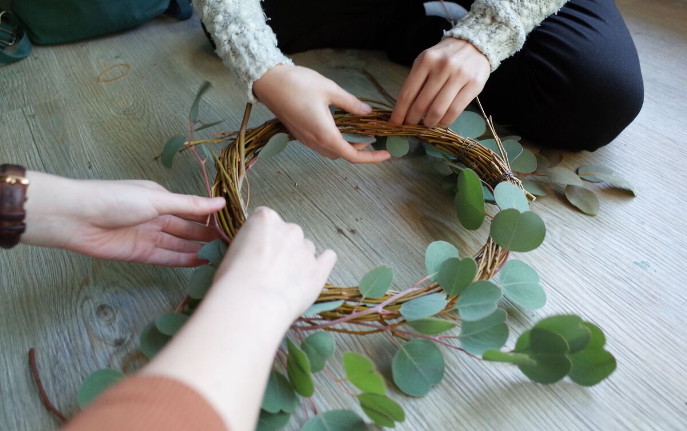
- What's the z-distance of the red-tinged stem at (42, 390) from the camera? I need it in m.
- 0.487 m
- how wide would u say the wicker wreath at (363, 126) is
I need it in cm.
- 31.5 cm
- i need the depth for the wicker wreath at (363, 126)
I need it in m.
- 0.618 m
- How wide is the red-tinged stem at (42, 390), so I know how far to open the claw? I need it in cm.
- 0.5 cm
